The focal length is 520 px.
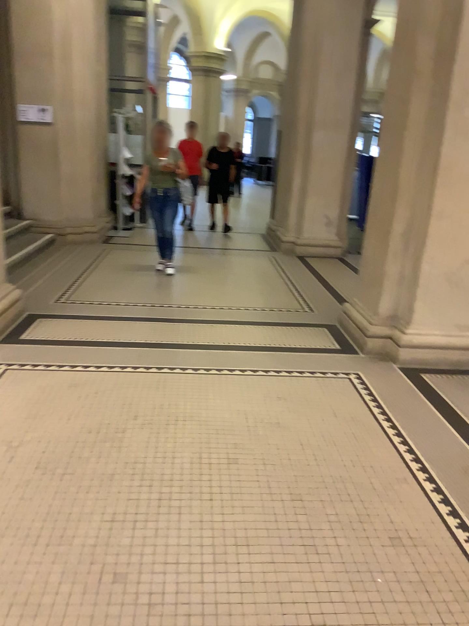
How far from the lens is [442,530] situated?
2129 mm

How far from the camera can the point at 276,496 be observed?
2252mm

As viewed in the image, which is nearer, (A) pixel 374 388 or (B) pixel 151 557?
(B) pixel 151 557

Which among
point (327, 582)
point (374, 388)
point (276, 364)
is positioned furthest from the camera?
point (276, 364)

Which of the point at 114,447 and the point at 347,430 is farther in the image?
the point at 347,430

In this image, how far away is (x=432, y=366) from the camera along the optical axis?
12.4 ft

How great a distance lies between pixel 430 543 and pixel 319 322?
263 cm

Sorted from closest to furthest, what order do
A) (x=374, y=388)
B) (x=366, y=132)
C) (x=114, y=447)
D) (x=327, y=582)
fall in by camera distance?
1. (x=327, y=582)
2. (x=114, y=447)
3. (x=374, y=388)
4. (x=366, y=132)

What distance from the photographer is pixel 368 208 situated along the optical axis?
4.00m

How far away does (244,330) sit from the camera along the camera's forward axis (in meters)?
4.26

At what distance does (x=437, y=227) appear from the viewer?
3.71m

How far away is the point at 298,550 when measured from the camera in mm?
1954

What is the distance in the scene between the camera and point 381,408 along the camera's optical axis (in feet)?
10.2

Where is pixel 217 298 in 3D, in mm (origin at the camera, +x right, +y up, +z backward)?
(-152, 73, -4895)

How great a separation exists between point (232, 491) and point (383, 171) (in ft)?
8.59

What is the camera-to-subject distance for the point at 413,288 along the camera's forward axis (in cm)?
379

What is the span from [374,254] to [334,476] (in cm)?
208

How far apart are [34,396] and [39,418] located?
27cm

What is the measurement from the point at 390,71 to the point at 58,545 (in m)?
3.45

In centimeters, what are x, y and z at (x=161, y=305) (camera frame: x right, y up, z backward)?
(-65, 0, -466)

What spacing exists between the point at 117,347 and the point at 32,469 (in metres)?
1.51

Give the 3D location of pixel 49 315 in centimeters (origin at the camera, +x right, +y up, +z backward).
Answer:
(-153, -8, -430)

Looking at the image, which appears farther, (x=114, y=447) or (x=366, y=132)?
(x=366, y=132)
